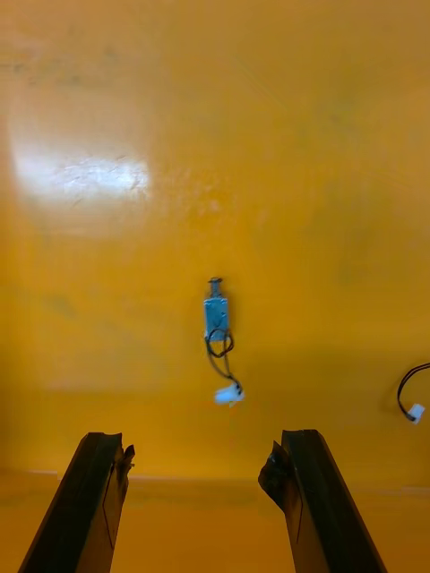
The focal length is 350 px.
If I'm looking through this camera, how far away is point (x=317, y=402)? 17.7 centimeters
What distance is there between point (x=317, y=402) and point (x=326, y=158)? 11.7 centimeters
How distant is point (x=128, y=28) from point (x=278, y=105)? 7.0 centimeters
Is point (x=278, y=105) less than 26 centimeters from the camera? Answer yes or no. Yes
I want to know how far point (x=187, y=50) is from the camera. 14.5 centimeters
